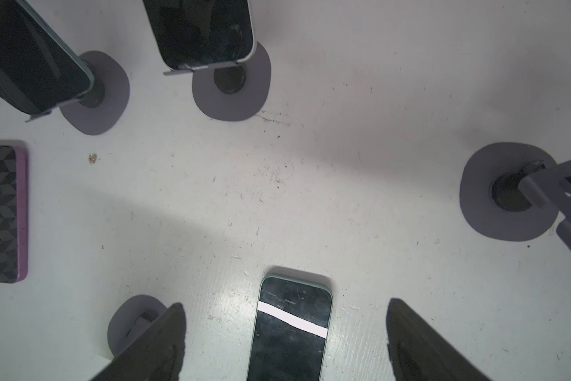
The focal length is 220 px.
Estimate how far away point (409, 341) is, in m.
0.074
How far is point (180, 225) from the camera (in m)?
0.238
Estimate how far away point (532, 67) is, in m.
0.203
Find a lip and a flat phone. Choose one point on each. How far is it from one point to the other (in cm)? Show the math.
Lip: at (184, 69), depth ~ 16.6 cm
Flat phone: at (289, 331), depth ~ 21.7 cm
Offset in the image plane ~ 22.6 cm
Depth offset = 21.7 - 16.6 = 5.1 cm
Straight-line distance = sqrt(offset in the image plane**2 + depth offset**2) = sqrt(22.6**2 + 5.1**2) = 23.2 cm
